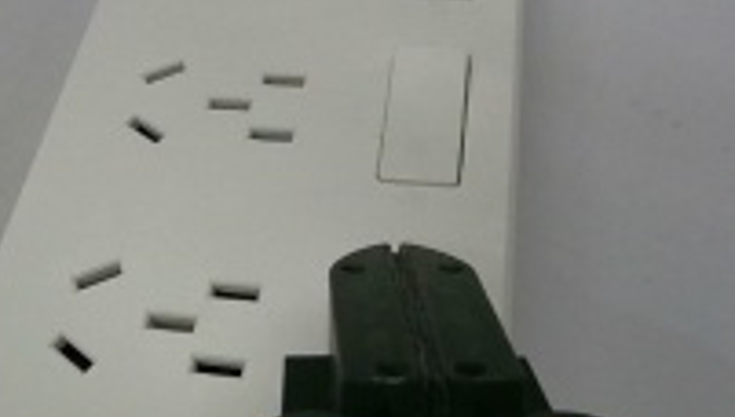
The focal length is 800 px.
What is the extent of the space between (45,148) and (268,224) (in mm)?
45

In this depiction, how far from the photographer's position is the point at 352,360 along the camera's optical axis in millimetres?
79

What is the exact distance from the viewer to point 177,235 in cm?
12.9

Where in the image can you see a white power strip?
(283, 96)

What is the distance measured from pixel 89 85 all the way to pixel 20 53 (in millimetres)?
53

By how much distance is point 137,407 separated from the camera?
0.113 metres

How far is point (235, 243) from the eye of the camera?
0.419 feet

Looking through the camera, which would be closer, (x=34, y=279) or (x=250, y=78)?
(x=34, y=279)

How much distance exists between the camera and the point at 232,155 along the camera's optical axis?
13.8 cm

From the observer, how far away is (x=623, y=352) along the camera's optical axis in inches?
5.50

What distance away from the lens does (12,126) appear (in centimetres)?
17.6

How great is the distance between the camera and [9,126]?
0.577 feet

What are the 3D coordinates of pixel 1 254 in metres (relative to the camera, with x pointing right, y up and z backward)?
(-0.061, -0.008, -0.128)

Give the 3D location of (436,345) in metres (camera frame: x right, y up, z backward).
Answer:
(0.007, -0.014, -0.080)

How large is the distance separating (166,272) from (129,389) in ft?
0.066

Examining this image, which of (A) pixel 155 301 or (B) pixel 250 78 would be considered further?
(B) pixel 250 78

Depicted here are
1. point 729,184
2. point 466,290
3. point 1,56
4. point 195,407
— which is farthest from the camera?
point 1,56

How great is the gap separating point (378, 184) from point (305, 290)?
0.074 feet
